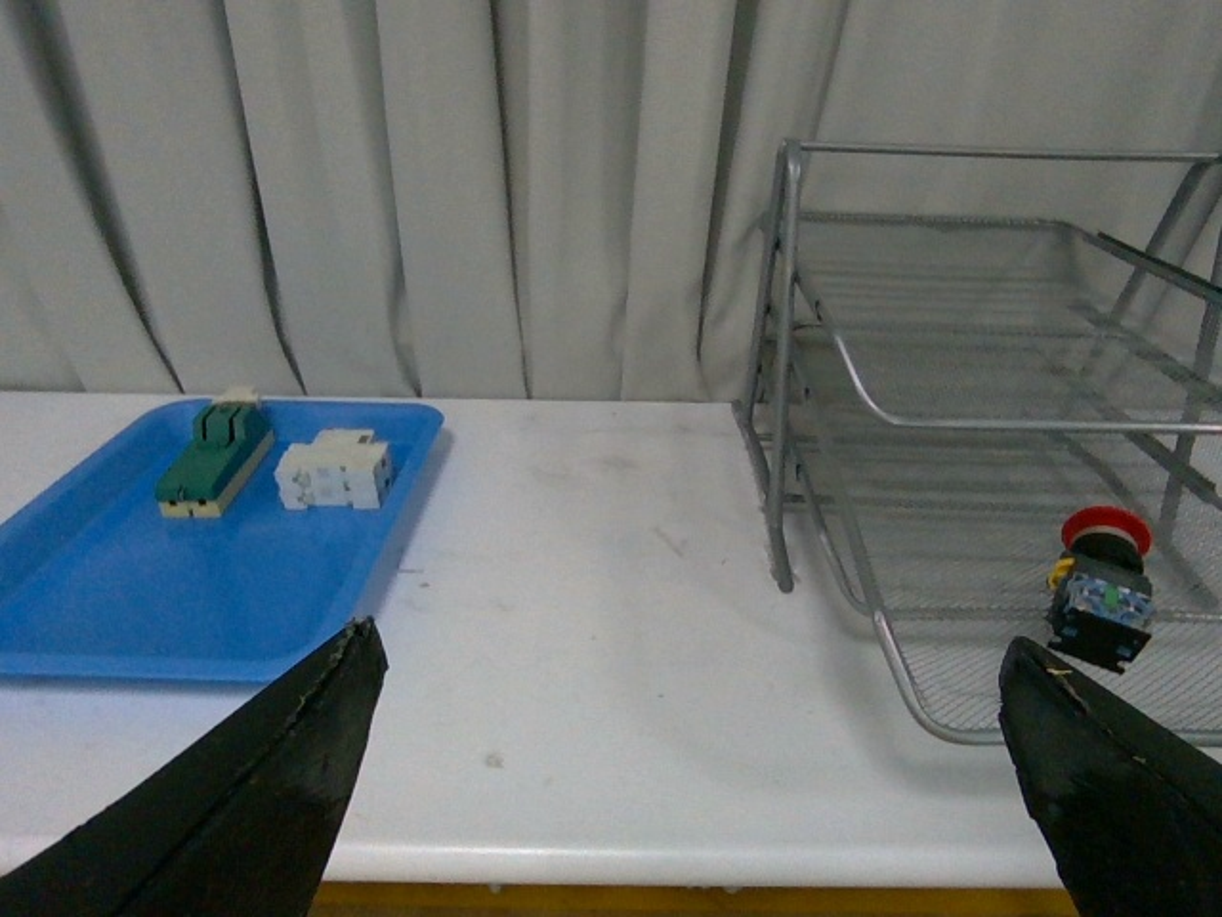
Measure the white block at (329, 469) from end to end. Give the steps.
Actual span ~ 8.1 cm
Opposite edges: (277, 469), (392, 469)
Span in the image = 392 - 277 = 115 px
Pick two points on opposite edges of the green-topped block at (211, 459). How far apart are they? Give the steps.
Actual span ~ 5.3 cm
Opposite edges: (187, 444), (245, 482)
Span in the image = sqrt((245 - 187)**2 + (482 - 444)**2) = 69 px
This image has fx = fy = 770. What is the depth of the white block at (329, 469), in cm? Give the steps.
Distance = focal length * actual span / span in the image = 770 * 8.1 / 115 = 54.2 cm
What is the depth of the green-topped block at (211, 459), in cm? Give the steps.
Distance = focal length * actual span / span in the image = 770 * 5.3 / 69 = 59.1 cm
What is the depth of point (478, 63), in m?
0.562
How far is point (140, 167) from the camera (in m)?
0.609
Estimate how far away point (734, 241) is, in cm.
63.8
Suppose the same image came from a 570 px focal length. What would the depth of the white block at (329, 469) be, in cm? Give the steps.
Distance = focal length * actual span / span in the image = 570 * 8.1 / 115 = 40.1 cm
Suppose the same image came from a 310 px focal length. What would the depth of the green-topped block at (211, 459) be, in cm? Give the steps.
Distance = focal length * actual span / span in the image = 310 * 5.3 / 69 = 23.8 cm
